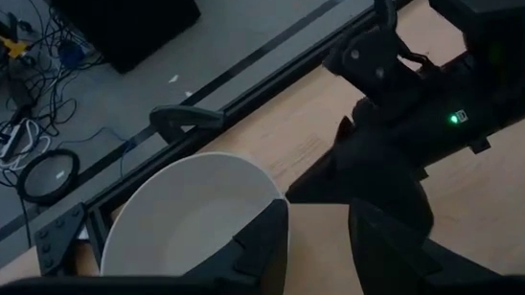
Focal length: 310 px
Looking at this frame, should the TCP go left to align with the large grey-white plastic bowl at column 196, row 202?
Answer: Yes.
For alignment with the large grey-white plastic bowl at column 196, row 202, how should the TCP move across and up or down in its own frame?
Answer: The gripper should go 11.5 cm to the left and 10.1 cm down.
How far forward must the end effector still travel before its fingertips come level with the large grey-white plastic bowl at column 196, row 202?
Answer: Looks like 20.3 cm.
